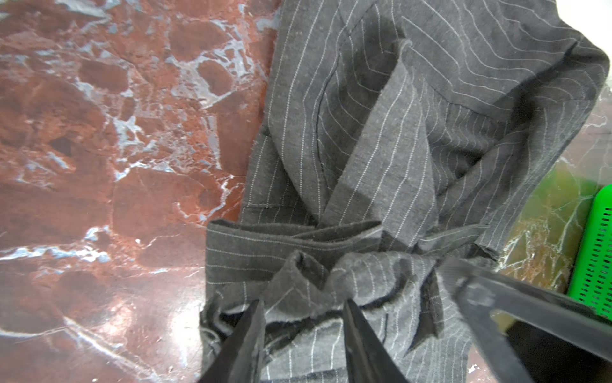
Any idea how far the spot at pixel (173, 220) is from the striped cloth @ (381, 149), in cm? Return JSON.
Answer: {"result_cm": 13.3}
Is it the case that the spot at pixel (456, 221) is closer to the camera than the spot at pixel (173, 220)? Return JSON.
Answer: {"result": false}
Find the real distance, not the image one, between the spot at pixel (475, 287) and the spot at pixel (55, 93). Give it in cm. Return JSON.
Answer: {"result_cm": 22.5}
